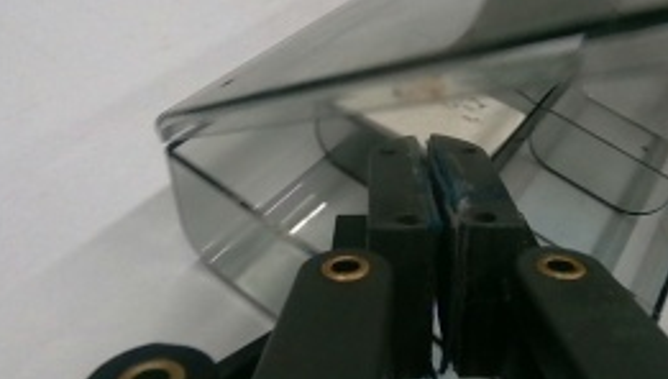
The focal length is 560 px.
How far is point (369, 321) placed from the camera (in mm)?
68

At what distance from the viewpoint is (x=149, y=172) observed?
0.196 m

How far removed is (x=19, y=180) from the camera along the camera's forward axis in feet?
0.615

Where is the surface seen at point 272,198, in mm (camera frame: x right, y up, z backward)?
(-20, -3, -194)

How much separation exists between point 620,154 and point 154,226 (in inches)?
7.44

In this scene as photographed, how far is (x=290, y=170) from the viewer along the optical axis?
0.203 metres

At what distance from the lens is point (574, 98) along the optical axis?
0.251 meters

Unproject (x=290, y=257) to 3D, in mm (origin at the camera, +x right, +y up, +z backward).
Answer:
(-10, -16, -135)

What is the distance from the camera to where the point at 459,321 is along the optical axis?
85 mm

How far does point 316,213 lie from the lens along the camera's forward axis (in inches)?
7.56

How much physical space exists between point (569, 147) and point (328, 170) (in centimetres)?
10.5

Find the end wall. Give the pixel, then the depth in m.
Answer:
(239, 221), 0.141 m

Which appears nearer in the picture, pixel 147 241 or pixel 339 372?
pixel 339 372

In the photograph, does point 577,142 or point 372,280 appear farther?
point 577,142

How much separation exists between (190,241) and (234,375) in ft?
0.345

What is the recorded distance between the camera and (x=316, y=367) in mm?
60

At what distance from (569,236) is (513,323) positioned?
132 millimetres

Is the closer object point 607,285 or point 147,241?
point 607,285

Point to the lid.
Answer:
(467, 19)
